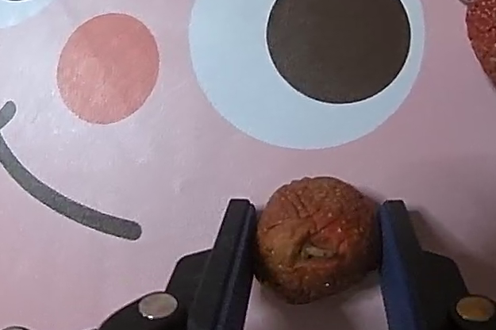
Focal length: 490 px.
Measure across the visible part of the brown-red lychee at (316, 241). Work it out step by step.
Physical size ≈ 2.9 cm
Endpoints: (314, 177), (319, 299)
Size in pixels = √((319 − 314)² + (299 − 177)²) = 122 px
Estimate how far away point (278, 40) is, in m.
0.142
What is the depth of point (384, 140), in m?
0.136
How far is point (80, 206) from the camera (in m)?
0.131
